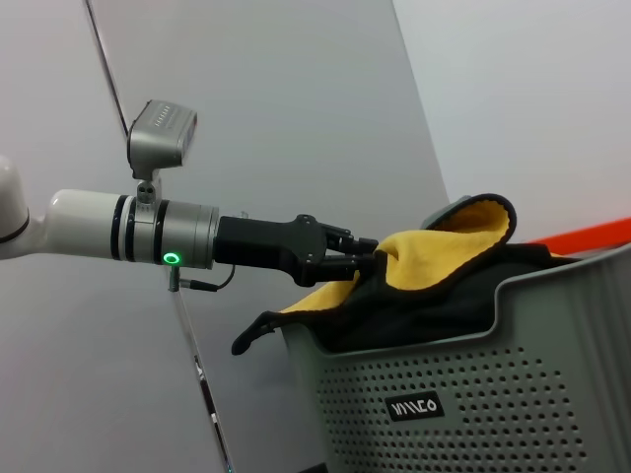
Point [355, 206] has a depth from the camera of 0.740 metres.
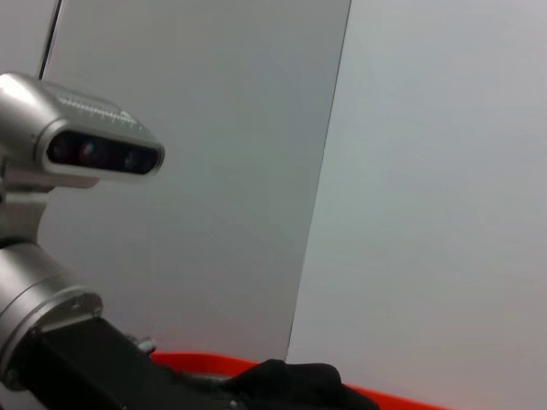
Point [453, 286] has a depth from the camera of 0.600 metres.
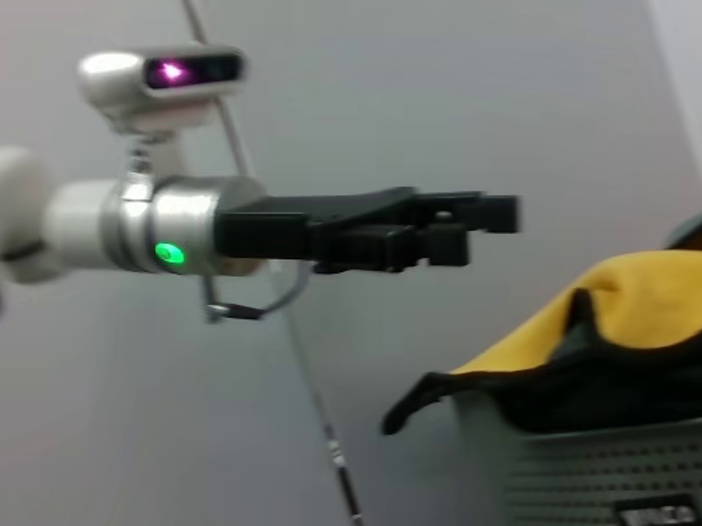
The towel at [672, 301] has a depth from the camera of 0.480 metres.
